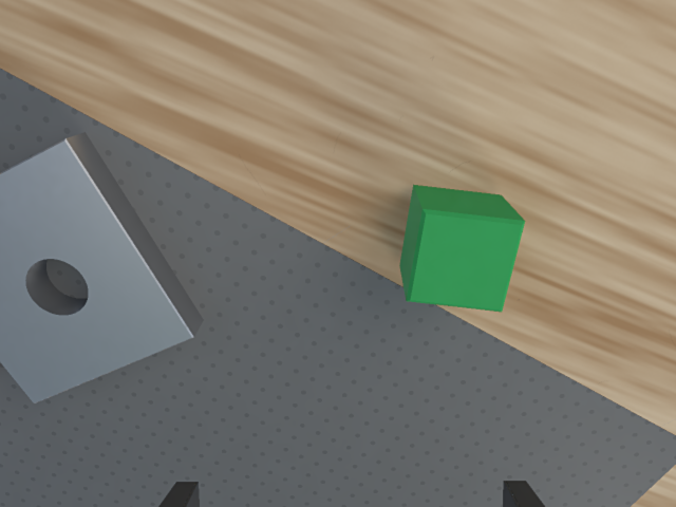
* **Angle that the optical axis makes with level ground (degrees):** 68
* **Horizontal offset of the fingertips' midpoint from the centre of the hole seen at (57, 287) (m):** 0.121
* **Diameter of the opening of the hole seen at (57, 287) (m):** 0.025
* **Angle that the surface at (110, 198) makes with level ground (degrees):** 89
